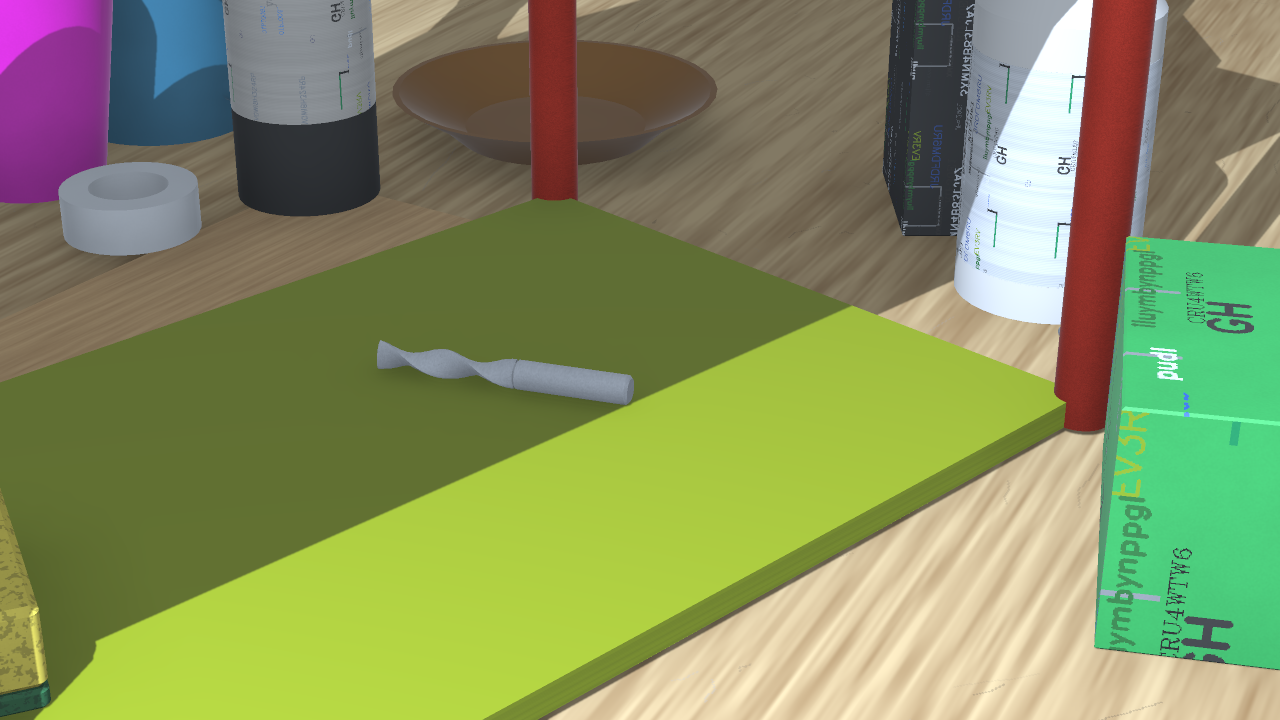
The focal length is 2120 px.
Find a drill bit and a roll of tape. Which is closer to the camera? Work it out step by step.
Drill bit: at (515, 374), depth ≈ 70.7 cm
Roll of tape: at (130, 208), depth ≈ 83.3 cm
Depths: 70.7 < 83.3
Answer: drill bit
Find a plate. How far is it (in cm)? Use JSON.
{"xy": [604, 97], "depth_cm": 101.1}
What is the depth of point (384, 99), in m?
1.021
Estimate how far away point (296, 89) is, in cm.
85.4
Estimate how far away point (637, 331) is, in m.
0.755
